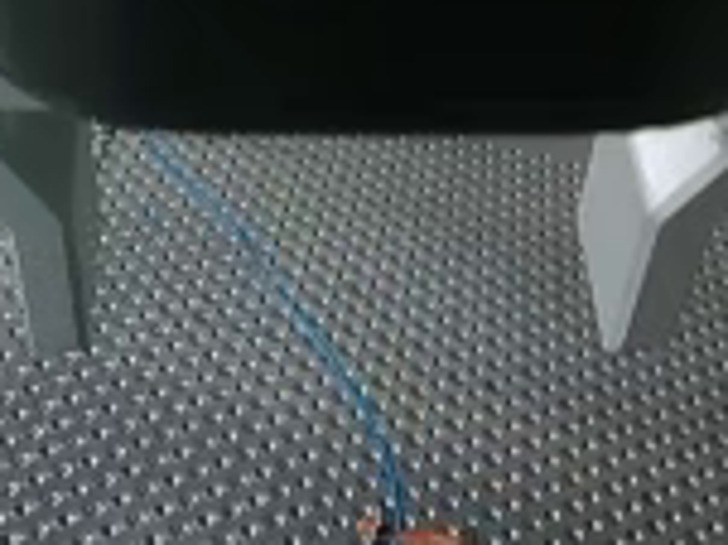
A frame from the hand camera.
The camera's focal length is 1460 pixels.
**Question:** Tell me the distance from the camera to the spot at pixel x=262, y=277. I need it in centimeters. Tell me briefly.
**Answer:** The depth is 82.8 cm.

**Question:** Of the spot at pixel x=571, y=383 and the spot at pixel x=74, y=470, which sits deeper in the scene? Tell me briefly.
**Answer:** Looks like the spot at pixel x=571, y=383.

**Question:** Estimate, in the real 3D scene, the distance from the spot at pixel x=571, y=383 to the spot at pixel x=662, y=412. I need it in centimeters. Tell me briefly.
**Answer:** roughly 5.0 cm

